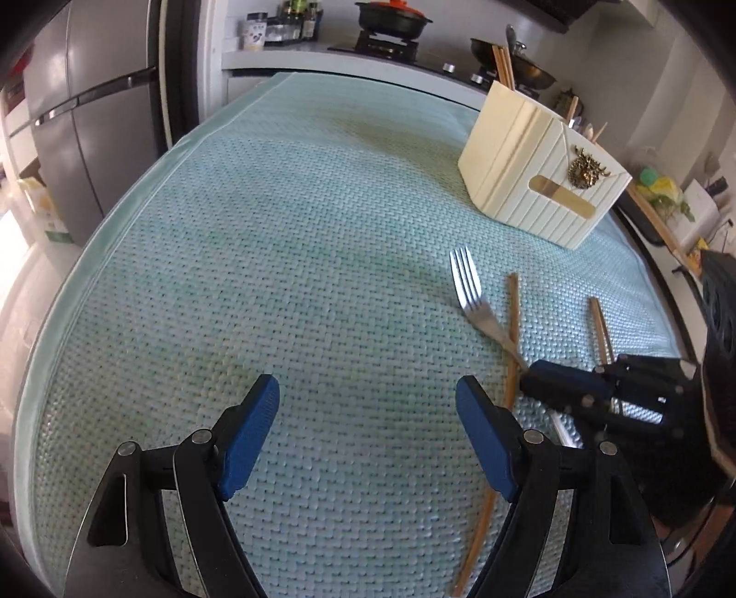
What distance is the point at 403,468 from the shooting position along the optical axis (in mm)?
119

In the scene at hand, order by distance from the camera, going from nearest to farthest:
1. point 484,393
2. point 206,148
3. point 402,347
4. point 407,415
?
1. point 484,393
2. point 407,415
3. point 402,347
4. point 206,148

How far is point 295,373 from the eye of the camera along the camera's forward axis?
0.446 ft

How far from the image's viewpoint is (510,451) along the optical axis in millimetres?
66

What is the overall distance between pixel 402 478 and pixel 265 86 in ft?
1.964

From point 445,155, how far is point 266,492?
387 mm

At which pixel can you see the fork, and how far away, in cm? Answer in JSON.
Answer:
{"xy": [467, 287], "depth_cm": 19.4}

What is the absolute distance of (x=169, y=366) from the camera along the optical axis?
12.0cm

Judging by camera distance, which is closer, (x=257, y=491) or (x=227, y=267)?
(x=257, y=491)

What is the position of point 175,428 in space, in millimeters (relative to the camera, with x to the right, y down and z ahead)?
(-91, 59, 104)

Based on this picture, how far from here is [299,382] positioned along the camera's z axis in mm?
134

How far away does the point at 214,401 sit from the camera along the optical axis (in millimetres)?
118

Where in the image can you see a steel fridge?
[92,137]

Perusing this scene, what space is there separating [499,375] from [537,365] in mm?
25

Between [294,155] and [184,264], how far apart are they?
0.524 ft

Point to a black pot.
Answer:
(391, 23)

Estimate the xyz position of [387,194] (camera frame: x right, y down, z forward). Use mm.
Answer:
(19, -97, 238)

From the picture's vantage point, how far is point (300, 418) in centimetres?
12.4

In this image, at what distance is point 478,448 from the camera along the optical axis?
3.35 inches

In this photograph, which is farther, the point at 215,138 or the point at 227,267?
the point at 215,138
